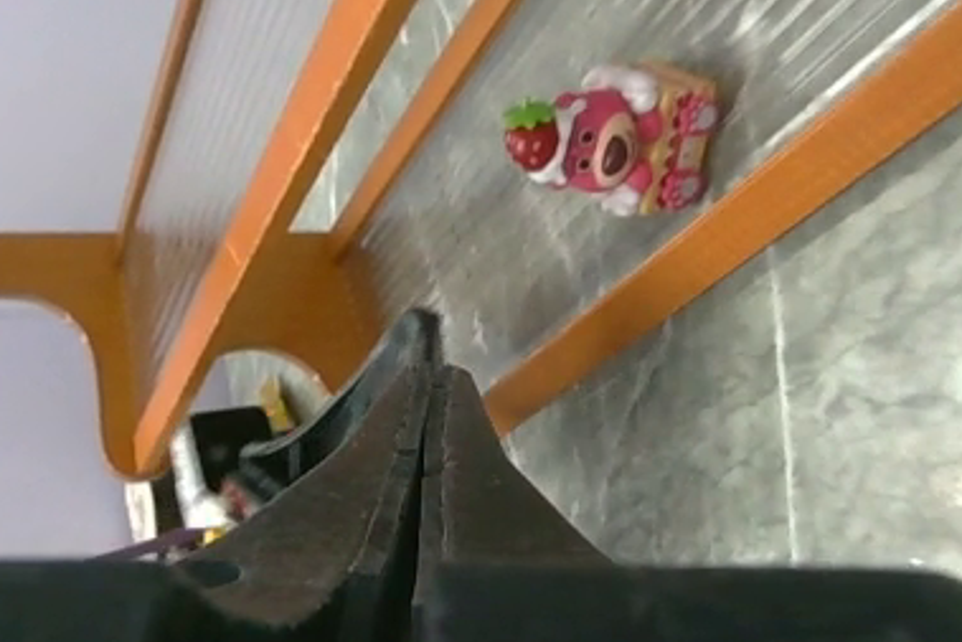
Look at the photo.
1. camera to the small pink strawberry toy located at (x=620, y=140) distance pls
13.5 in
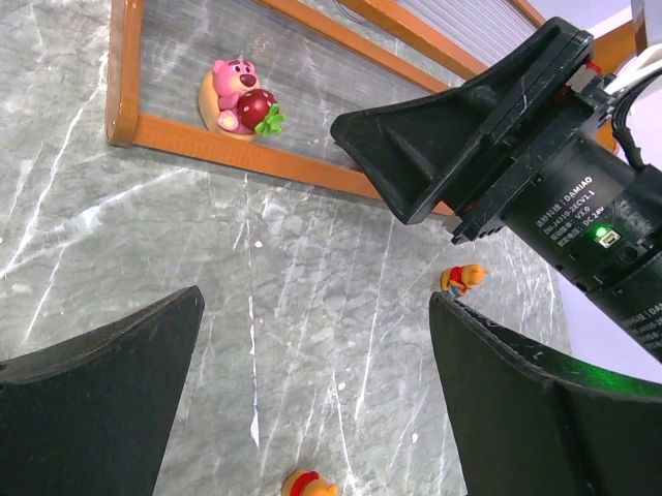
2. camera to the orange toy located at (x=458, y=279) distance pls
18.1 in
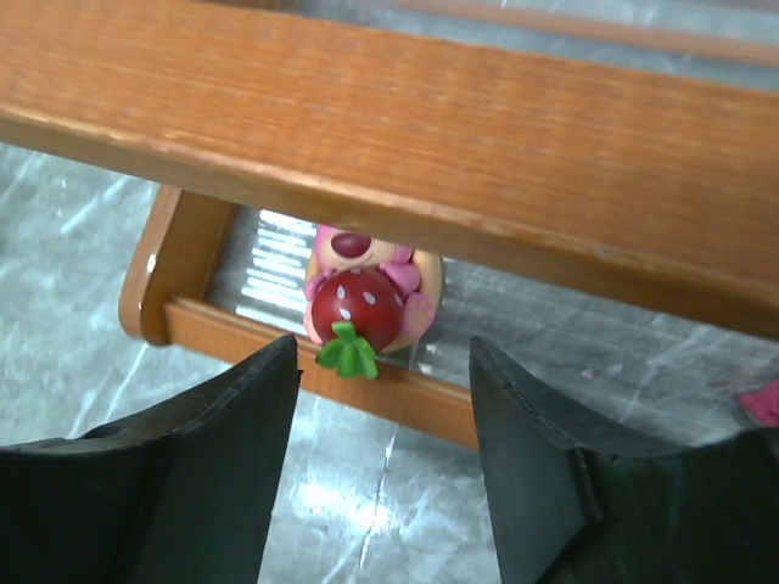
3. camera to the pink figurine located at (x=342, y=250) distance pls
6.6 in
